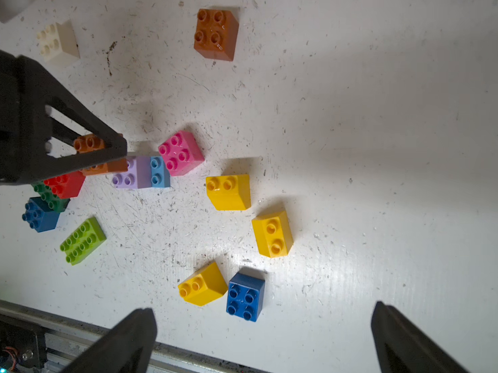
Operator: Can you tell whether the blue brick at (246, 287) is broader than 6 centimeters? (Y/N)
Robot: N
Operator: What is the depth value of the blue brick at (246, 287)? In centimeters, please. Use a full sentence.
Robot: In this image, the depth of the blue brick at (246, 287) is roughly 21.4 centimeters.
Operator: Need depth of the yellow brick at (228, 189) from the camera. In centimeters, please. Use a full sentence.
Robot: The yellow brick at (228, 189) sits 19.4 centimeters from the camera.
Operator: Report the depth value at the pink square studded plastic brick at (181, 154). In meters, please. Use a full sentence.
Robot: The pink square studded plastic brick at (181, 154) sits 0.218 meters from the camera.
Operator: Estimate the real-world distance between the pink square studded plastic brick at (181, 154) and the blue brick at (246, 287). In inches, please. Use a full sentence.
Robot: The segment joining the pink square studded plastic brick at (181, 154) and the blue brick at (246, 287) has a length of 5.3 inches.
